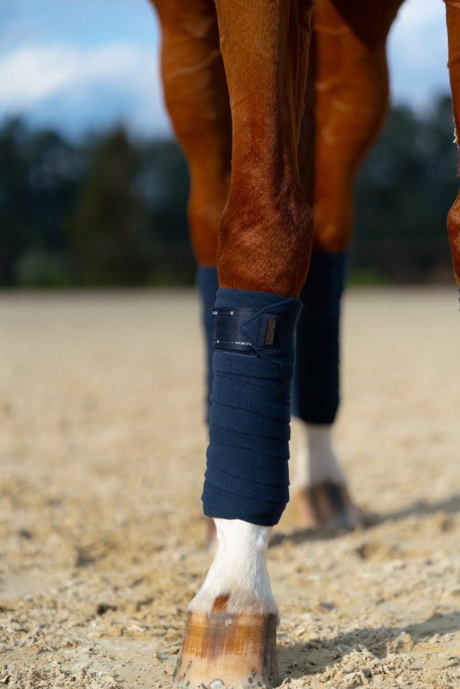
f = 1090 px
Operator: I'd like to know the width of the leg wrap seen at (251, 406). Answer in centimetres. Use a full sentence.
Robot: Side to side, the width of the leg wrap seen at (251, 406) is about 9.1 cm.
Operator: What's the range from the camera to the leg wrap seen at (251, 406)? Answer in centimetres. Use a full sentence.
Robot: Along the camera's viewing axis, the leg wrap seen at (251, 406) is 128.7 cm out.
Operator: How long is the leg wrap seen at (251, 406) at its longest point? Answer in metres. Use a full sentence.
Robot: At full length, the leg wrap seen at (251, 406) measures close to 0.270 m.
